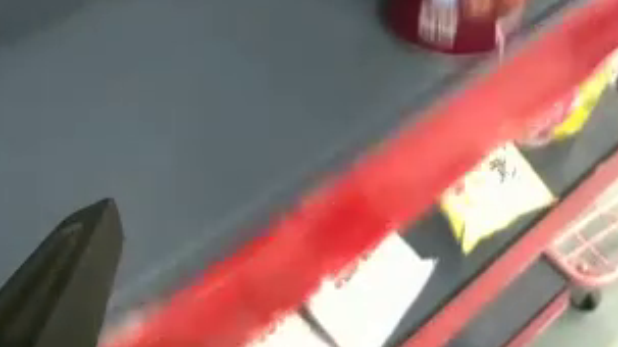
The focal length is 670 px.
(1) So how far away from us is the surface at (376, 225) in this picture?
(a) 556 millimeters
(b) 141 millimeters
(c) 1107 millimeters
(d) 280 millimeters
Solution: (d) 280 millimeters
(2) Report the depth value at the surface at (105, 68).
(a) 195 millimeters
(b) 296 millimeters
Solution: (b) 296 millimeters
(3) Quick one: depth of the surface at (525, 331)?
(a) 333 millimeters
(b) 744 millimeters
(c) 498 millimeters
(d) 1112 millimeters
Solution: (d) 1112 millimeters
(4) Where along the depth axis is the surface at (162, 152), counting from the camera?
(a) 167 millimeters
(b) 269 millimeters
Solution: (b) 269 millimeters
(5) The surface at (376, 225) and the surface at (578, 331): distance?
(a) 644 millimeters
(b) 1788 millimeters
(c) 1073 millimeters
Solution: (c) 1073 millimeters
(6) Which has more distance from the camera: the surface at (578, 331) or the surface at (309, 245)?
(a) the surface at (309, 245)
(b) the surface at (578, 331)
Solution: (b) the surface at (578, 331)
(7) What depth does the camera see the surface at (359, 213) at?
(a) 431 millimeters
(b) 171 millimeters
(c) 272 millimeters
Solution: (c) 272 millimeters
